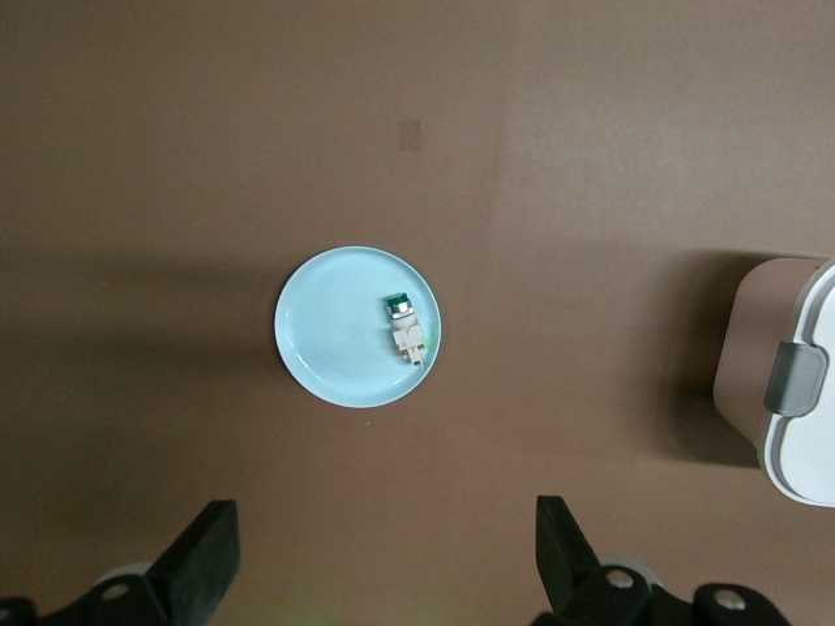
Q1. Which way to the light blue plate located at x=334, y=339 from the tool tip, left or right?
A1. Left

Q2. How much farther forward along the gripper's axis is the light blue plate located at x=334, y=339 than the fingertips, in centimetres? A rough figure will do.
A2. Roughly 41 centimetres

